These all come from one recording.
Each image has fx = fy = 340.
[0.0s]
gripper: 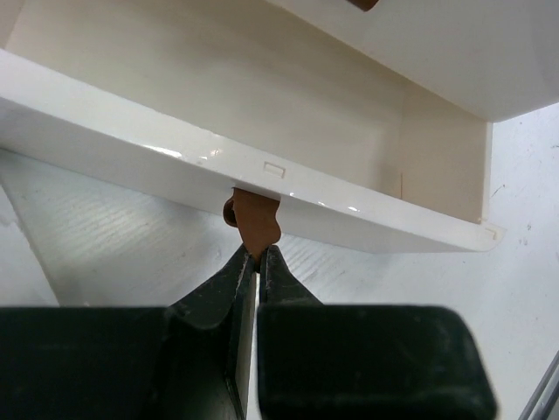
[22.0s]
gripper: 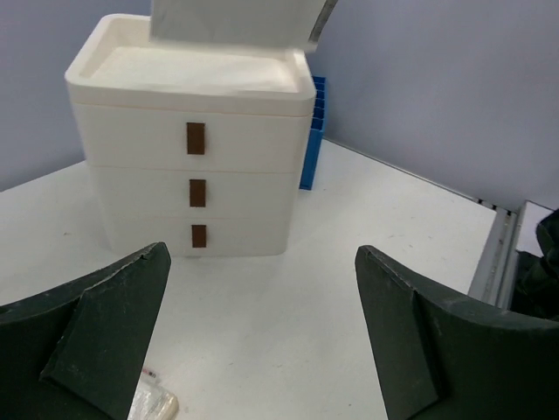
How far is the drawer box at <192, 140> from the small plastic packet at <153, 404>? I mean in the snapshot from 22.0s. 11.1 inches
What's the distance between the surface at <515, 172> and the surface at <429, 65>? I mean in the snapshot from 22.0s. 11.4 inches
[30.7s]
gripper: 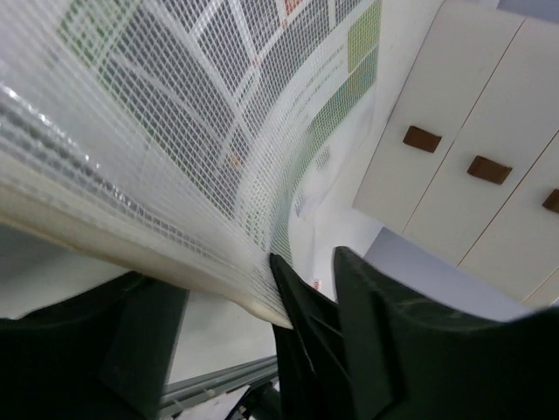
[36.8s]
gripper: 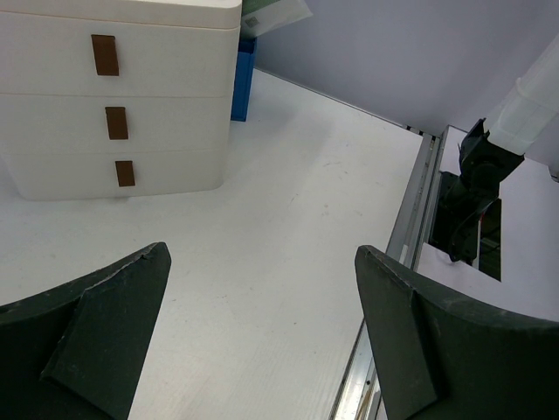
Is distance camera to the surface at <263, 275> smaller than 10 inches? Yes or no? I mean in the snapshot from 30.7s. Yes
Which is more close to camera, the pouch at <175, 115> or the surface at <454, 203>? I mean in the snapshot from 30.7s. The pouch at <175, 115>
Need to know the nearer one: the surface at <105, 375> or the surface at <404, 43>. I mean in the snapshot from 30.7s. The surface at <105, 375>
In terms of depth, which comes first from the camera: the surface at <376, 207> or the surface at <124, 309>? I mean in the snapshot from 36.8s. The surface at <124, 309>
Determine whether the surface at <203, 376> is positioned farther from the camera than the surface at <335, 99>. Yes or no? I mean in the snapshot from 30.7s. Yes
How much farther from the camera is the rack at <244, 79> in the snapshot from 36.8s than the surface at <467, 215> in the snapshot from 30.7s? 7.8 inches
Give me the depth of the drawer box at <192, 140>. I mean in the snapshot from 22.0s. 15.3 inches
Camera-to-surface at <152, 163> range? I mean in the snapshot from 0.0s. 4.8 inches
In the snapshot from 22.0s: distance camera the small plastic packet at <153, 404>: 13.6 inches
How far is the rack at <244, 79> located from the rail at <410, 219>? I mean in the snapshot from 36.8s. 14.4 inches
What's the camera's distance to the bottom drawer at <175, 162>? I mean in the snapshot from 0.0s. 4.5 inches
